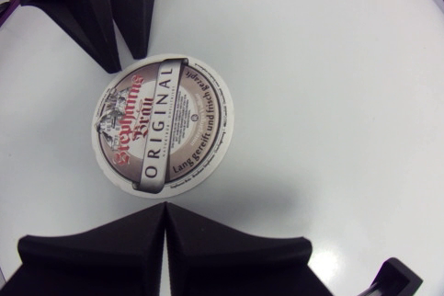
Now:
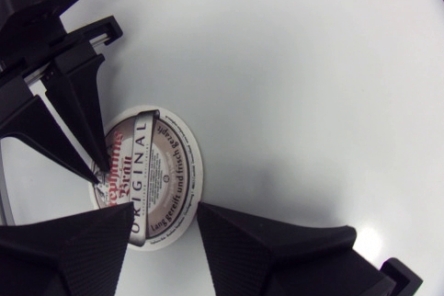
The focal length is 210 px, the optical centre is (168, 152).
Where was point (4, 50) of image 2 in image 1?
out of view
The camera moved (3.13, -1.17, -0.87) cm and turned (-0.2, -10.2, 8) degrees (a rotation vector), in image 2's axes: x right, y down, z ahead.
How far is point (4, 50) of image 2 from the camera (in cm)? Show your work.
Match in image 1: out of view, so can't triangulate
Depth by eye ≈ 7.3 cm
